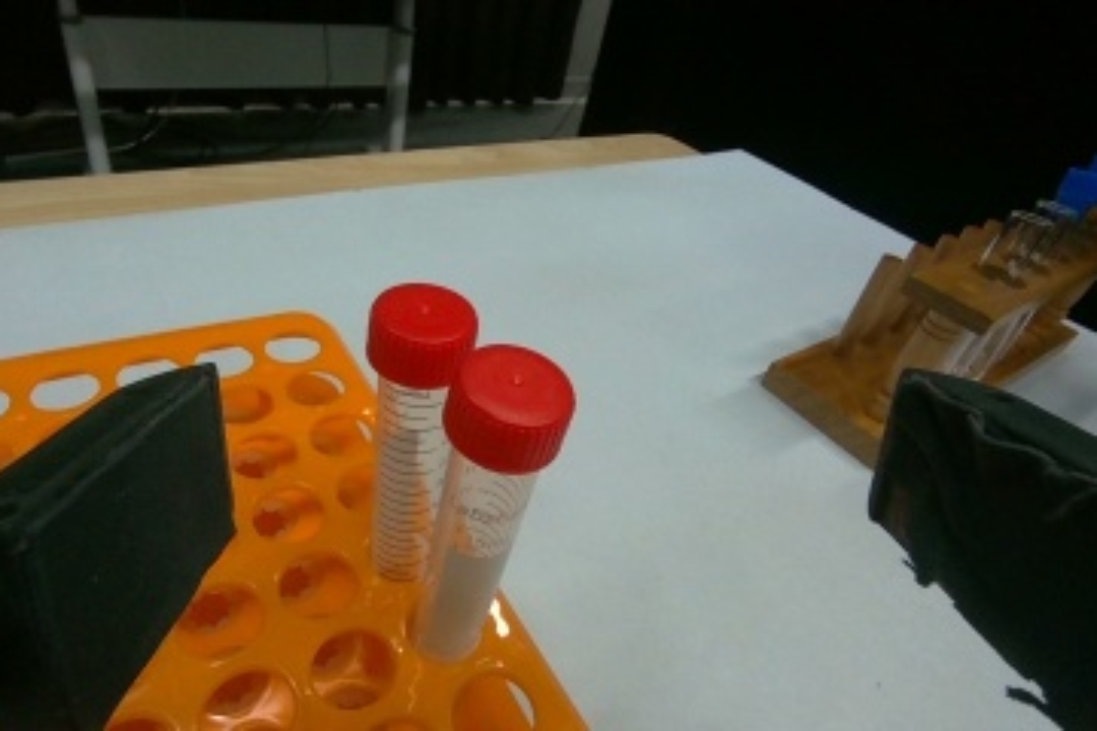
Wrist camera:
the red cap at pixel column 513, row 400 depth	106 millimeters
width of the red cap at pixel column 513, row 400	20 millimeters
